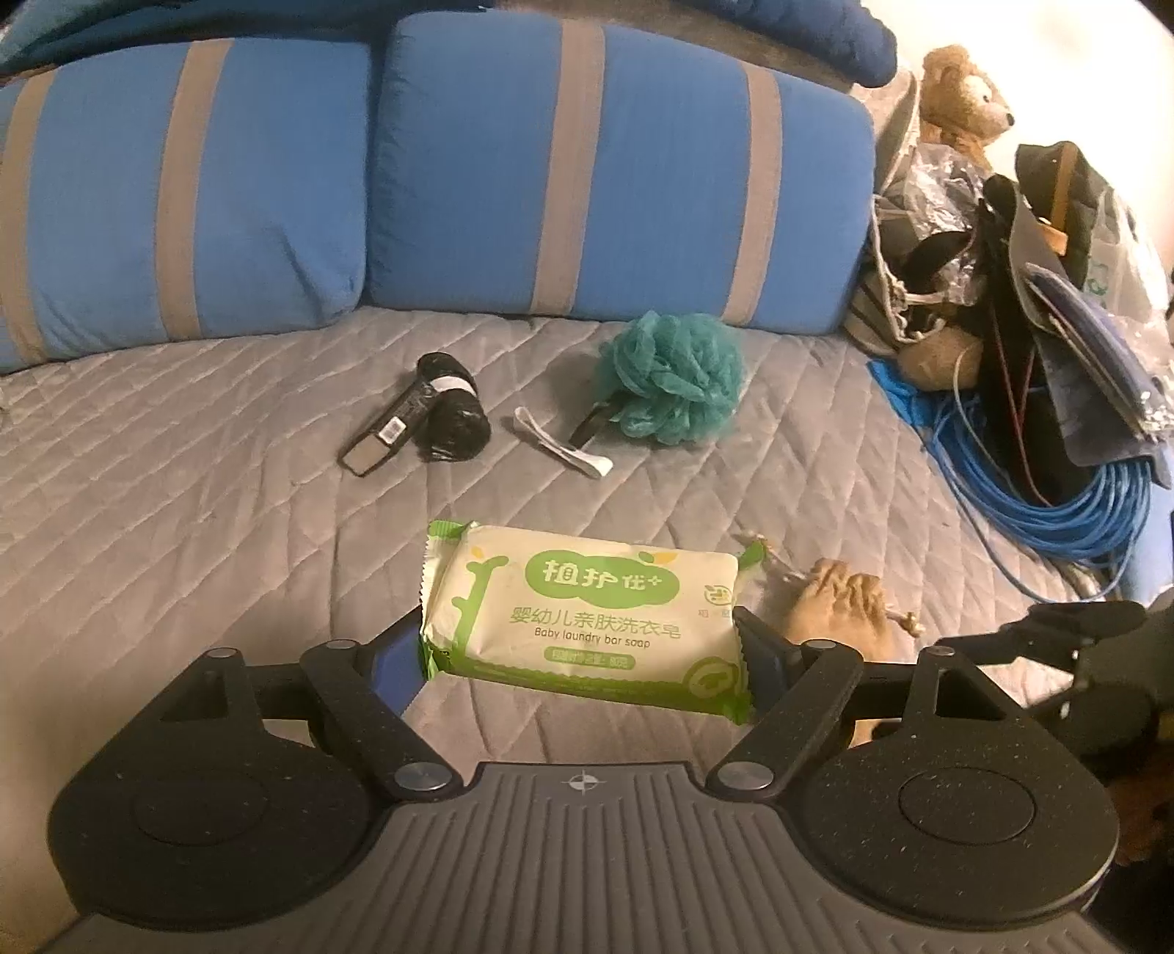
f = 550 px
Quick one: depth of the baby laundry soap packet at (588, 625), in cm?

I'd estimate 13 centimeters.

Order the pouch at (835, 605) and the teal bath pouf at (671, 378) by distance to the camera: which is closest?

The pouch, it seems.

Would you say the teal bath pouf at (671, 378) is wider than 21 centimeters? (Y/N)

N

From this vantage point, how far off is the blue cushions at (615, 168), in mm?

It's roughly 474 millimeters from the lens.

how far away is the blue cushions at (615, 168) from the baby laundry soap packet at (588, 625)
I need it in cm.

Roughly 49 centimeters.

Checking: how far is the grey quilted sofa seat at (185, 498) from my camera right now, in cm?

The grey quilted sofa seat at (185, 498) sits about 32 centimeters away.

